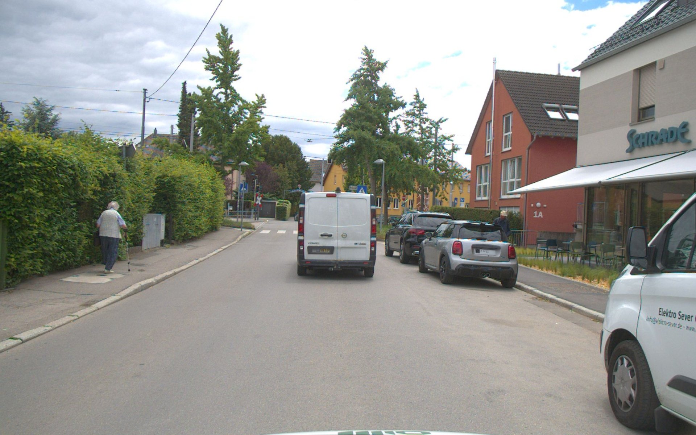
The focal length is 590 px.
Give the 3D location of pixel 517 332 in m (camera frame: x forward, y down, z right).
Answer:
(7.90, 1.53, 2.21)

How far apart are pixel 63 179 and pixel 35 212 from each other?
1.00 m

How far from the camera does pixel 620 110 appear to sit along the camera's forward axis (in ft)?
64.8

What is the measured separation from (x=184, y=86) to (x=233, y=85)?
3490 centimetres

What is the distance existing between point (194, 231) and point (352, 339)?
19061 mm

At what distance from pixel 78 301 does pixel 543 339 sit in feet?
24.1

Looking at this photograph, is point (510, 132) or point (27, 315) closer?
point (27, 315)

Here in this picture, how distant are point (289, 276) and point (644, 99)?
13069mm

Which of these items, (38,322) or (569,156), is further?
(569,156)

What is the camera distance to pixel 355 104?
34.5 m

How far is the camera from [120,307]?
9.49 meters

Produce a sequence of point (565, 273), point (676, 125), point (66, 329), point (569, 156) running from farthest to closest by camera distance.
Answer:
point (569, 156), point (676, 125), point (565, 273), point (66, 329)

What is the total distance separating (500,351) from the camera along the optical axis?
6769 millimetres

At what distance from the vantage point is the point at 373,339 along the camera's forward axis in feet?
23.6

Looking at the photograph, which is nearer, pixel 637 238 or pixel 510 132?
pixel 637 238

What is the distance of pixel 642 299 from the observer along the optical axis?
456cm

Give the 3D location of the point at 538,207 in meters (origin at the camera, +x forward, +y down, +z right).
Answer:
(31.78, -0.31, 10.03)

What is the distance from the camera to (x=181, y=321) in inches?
321

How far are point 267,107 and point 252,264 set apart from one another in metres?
30.6

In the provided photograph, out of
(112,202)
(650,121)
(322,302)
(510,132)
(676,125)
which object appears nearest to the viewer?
(322,302)

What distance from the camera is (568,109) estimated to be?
33.4 metres

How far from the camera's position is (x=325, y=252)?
13038 millimetres

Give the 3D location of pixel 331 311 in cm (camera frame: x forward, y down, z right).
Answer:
(900, 143, -34)
